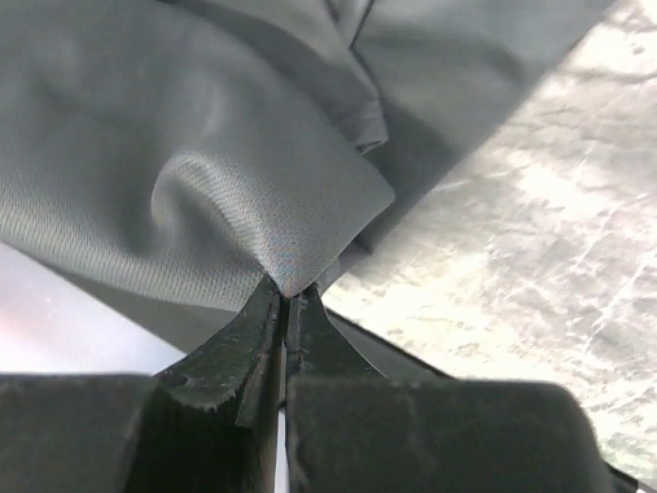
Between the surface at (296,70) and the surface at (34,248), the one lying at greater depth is the surface at (296,70).
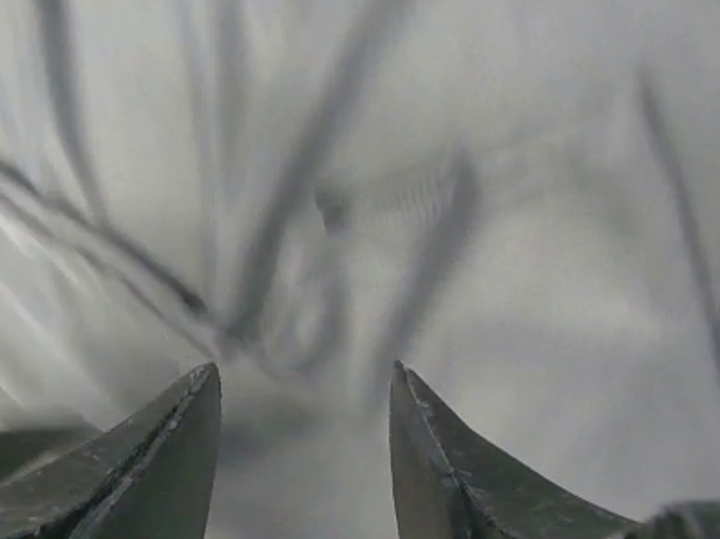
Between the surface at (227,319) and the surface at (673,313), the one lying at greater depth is the surface at (227,319).
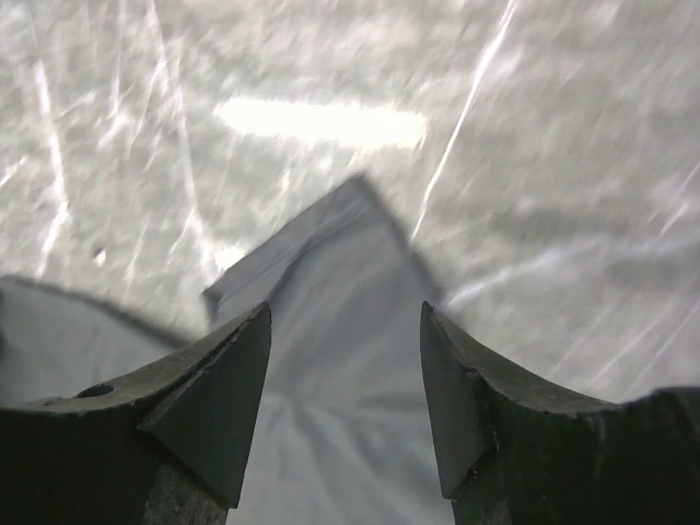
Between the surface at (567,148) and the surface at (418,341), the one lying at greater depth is the surface at (418,341).
